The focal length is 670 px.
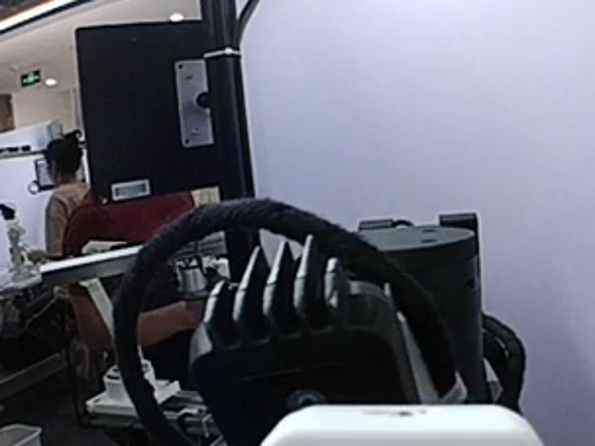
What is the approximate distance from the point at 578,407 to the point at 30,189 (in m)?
3.694

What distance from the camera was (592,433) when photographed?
609 millimetres

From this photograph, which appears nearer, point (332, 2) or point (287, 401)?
point (287, 401)

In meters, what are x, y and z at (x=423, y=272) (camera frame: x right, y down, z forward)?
(0.038, 0.015, 0.199)

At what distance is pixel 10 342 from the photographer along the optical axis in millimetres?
3564

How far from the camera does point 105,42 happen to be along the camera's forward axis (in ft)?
2.730

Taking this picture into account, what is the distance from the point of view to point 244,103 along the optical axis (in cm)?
72.2

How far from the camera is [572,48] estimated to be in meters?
0.584

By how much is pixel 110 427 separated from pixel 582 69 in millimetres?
1140

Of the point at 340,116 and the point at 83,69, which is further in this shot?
the point at 83,69

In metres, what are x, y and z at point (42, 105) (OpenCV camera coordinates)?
(-1.623, -0.765, 4.050)

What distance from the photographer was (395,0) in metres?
0.643

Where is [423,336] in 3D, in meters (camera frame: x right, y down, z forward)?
(0.022, 0.020, 0.113)

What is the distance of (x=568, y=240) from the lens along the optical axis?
23.85 inches

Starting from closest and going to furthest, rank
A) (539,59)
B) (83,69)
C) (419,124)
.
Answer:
(539,59), (419,124), (83,69)

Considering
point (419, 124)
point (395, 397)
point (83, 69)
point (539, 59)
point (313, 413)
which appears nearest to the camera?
point (313, 413)

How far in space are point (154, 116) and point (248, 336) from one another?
790 millimetres

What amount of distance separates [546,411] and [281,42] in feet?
1.541

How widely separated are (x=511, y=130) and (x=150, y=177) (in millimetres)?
465

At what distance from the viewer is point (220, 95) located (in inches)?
27.47

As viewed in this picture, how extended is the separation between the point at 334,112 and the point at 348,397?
59.2cm

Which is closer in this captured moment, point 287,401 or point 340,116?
point 287,401

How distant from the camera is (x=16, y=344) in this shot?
3611mm
